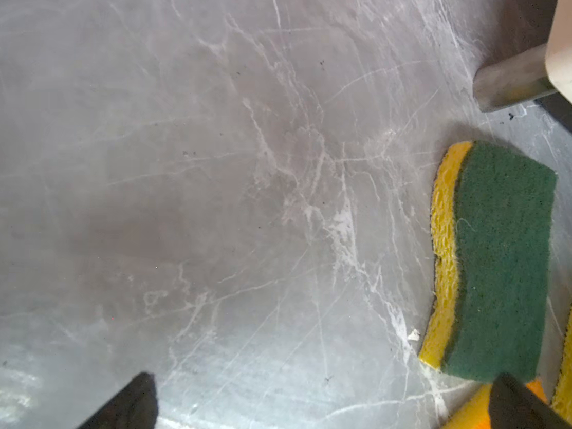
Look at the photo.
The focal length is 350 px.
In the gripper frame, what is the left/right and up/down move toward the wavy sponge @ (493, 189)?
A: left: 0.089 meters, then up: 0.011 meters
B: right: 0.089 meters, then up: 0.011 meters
B
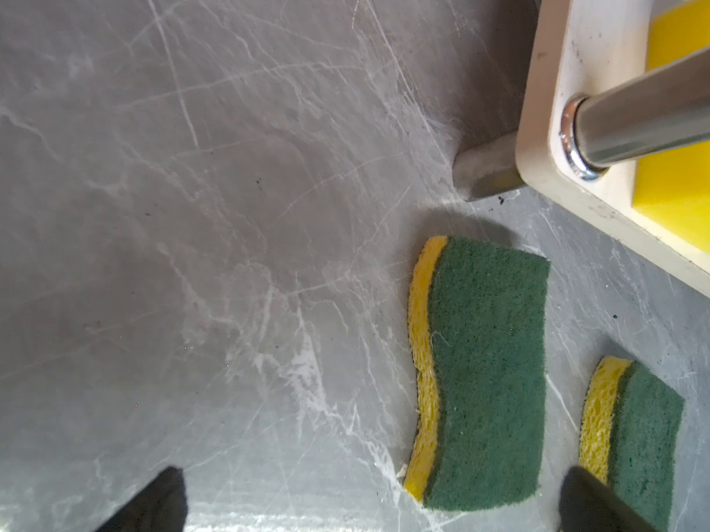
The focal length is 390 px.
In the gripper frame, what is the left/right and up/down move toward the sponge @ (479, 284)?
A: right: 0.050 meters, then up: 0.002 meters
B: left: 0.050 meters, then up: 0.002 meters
A
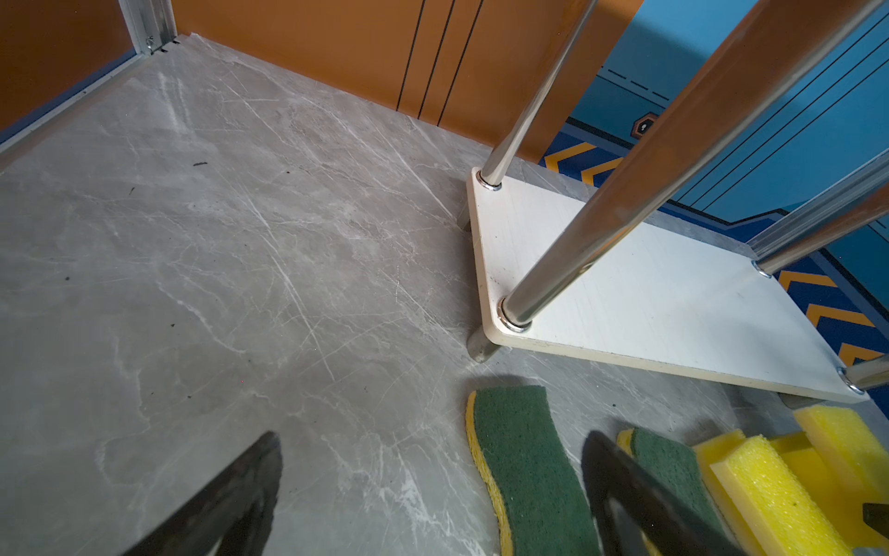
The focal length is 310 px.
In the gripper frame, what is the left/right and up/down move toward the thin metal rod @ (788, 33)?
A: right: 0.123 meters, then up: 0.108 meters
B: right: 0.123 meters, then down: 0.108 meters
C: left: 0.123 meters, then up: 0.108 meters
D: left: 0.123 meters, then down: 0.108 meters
A
